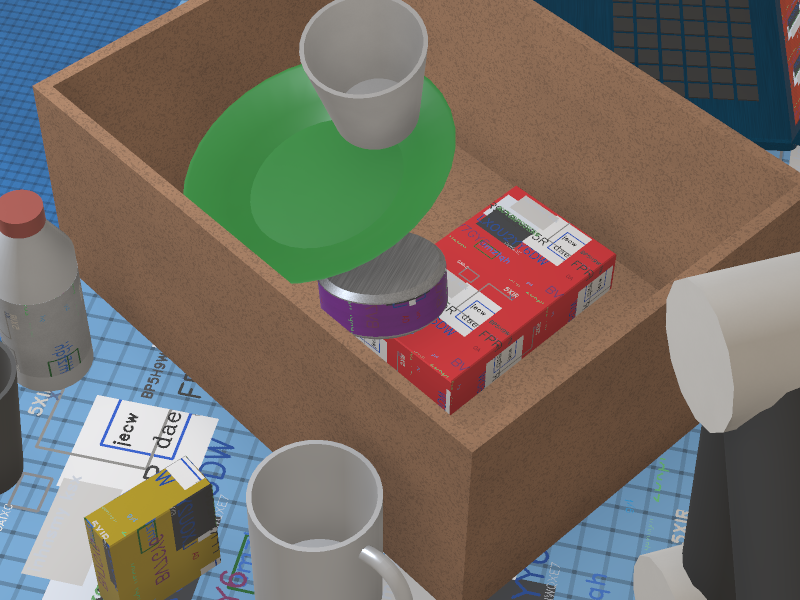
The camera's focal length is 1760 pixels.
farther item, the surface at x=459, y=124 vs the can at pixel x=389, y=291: the surface at x=459, y=124
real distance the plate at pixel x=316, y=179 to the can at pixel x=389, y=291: 12 cm
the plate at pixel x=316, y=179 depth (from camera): 120 cm
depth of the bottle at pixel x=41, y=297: 112 cm
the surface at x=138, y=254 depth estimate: 115 cm
